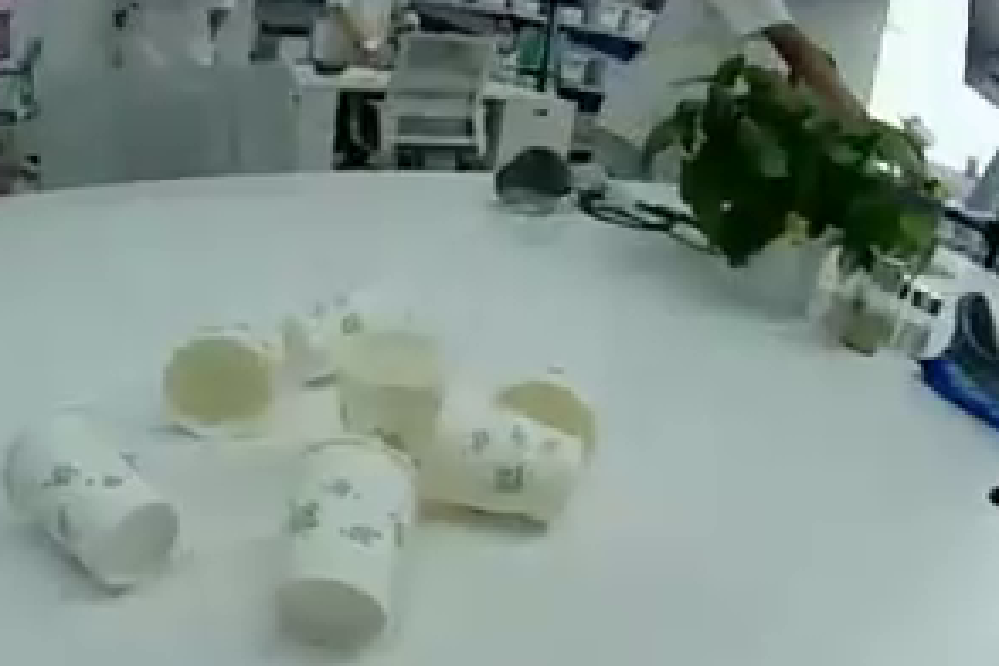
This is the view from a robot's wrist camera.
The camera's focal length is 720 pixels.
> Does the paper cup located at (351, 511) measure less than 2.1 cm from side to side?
No.
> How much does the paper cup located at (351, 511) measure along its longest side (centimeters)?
About 10.4 cm.
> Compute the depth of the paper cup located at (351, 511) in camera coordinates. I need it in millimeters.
About 337 mm.
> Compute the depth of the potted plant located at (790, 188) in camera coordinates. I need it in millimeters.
About 754 mm.
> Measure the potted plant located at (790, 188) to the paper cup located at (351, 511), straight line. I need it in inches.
About 27.1 in.
